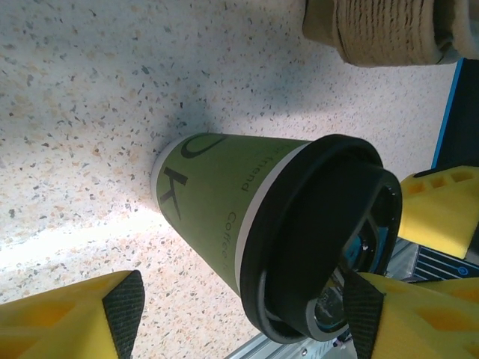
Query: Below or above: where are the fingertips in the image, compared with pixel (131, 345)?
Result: Above
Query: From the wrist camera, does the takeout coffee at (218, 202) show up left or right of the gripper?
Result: Left
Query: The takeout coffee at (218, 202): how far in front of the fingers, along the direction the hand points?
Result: 3.0 centimeters
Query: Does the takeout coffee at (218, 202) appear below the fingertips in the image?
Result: No
